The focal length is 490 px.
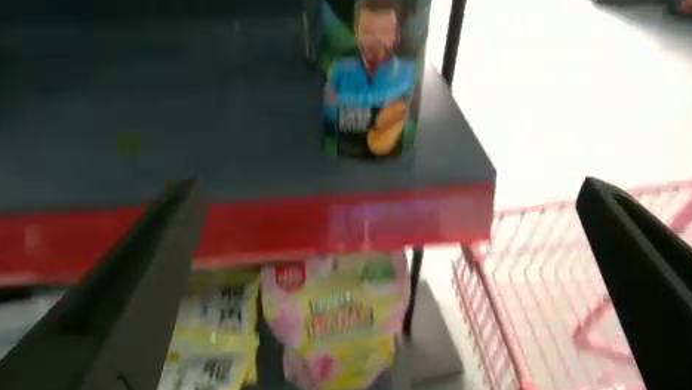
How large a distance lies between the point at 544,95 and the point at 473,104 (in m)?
0.368

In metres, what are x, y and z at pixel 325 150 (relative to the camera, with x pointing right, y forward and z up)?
(-0.014, 0.333, 0.030)

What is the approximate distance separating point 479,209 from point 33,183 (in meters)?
0.281

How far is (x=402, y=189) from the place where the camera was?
0.312 meters

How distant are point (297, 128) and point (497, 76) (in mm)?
2232

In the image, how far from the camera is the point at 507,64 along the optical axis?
246.0cm

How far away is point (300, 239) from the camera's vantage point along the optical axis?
30.8 cm

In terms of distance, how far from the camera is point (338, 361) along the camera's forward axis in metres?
0.623

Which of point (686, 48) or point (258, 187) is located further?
point (686, 48)

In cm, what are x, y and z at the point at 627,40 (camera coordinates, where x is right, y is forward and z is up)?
(154.8, 267.7, 84.8)

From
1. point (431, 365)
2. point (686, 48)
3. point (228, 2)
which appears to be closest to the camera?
point (228, 2)

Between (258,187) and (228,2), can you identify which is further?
(228,2)

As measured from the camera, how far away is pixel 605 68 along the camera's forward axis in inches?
97.09

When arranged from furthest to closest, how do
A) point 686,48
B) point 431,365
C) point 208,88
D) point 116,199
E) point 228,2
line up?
point 686,48 > point 431,365 > point 228,2 > point 208,88 > point 116,199

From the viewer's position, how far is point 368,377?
2.212 ft

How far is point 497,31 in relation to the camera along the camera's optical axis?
2.687m

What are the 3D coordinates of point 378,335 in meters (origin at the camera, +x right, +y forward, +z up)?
(0.042, 0.622, -0.181)

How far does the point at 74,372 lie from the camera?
0.064m

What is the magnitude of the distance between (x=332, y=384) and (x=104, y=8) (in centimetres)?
52.3

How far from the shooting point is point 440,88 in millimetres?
403

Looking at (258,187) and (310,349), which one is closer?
(258,187)

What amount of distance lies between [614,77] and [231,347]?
2406 millimetres

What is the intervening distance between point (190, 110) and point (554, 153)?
1.902 metres
